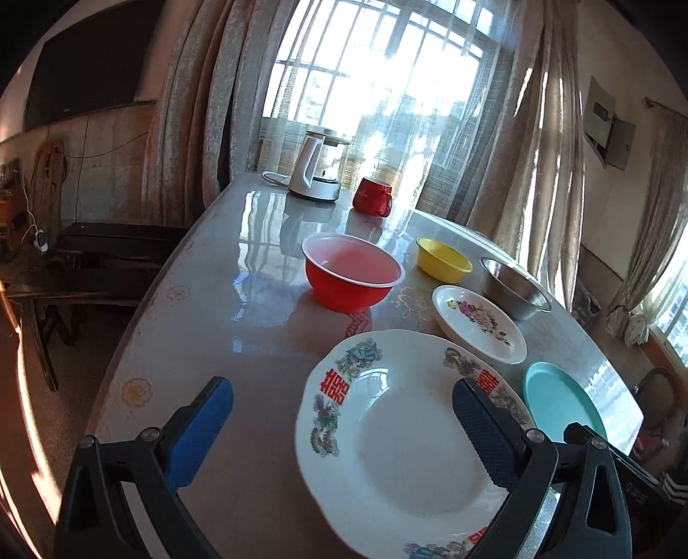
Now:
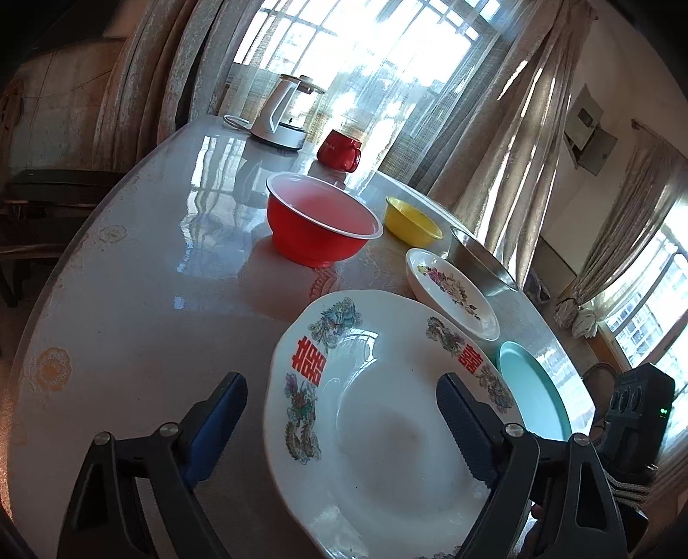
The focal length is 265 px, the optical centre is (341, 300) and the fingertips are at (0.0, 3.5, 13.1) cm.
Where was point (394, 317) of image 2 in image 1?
[412, 351]
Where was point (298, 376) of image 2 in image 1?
[325, 397]
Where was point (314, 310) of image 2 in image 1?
[340, 349]
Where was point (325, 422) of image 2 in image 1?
[346, 433]
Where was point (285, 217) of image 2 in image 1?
[320, 275]
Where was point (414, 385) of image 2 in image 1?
[433, 407]
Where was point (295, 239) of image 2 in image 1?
[331, 292]
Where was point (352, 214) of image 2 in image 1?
[378, 265]
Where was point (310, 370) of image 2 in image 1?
[335, 393]
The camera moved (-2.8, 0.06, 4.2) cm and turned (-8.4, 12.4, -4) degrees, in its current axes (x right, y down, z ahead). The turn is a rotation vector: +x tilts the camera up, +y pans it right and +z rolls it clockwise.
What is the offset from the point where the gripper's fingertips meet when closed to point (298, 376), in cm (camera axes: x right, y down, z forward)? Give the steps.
In image 1: (325, 397)
Lens distortion: small
With the camera's turn undone = (325, 397) rotated by (8.4, -12.4, 4) degrees = (262, 354)
Disparity in x = 262 - 298 = -36 px
Pixels from centre = 262 - 341 = -79 px
Depth = (focal length * move right - pixels from centre * move ahead) / disparity = (265 * (-2.8) - (-79) * 4.2) / (-36) = (-742 - (-331.8)) / (-36) = -410.2 / (-36) = 11.4 cm
Right of the camera = (x - centre x) * depth / focal length = (298 - 341) * 11.4 / 265 = -1.8 cm
Down from the camera = (y - centre y) * depth / focal length = (376 - 300) * 11.4 / 265 = 3.3 cm
Offset = (right, down, depth) - fingertips = (-1.8, 3.3, 11.4) - (0.0, 3.5, 13.1) = (-1.8, -0.2, -1.7) cm
Between the fingers? yes
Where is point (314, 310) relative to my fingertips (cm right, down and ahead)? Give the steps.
In image 1: (340, 349)
Lens distortion: small
With the camera's turn undone = (340, 349) rotated by (8.4, -12.4, 4) degrees = (280, 308)
Disparity in x = 280 - 314 = -34 px
Pixels from centre = 280 - 341 = -61 px
Depth = (focal length * move right - pixels from centre * move ahead) / disparity = (265 * (-2.8) - (-61) * 4.2) / (-34) = (-742 - (-256.2)) / (-34) = -485.8 / (-34) = 14.3 cm
Right of the camera = (x - centre x) * depth / focal length = (314 - 341) * 14.3 / 265 = -1.5 cm
Down from the camera = (y - centre y) * depth / focal length = (310 - 300) * 14.3 / 265 = 0.5 cm
Offset = (right, down, depth) - fingertips = (-1.5, 0.5, 14.3) - (0.0, 3.5, 13.1) = (-1.5, -3.0, 1.2) cm
Between the fingers? no
